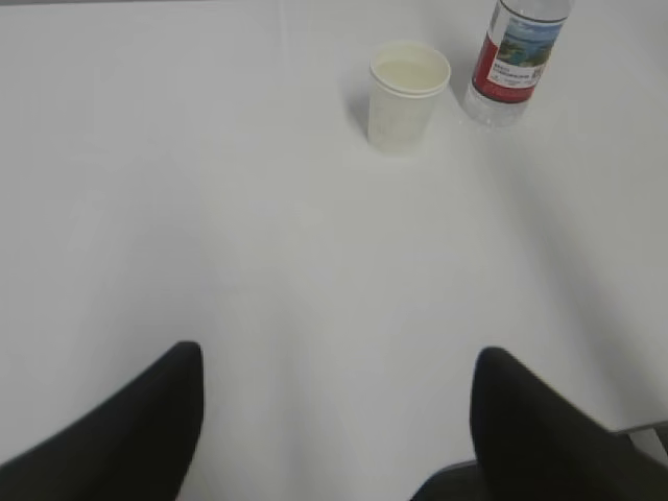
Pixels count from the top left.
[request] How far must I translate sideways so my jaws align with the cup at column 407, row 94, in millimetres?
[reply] 57 mm to the right
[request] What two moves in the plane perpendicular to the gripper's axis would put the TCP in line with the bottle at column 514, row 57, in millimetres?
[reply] 158 mm to the right / 53 mm up
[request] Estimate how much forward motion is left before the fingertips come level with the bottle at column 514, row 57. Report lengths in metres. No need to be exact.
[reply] 0.39 m
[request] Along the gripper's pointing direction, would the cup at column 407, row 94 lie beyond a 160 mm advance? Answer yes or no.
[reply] yes
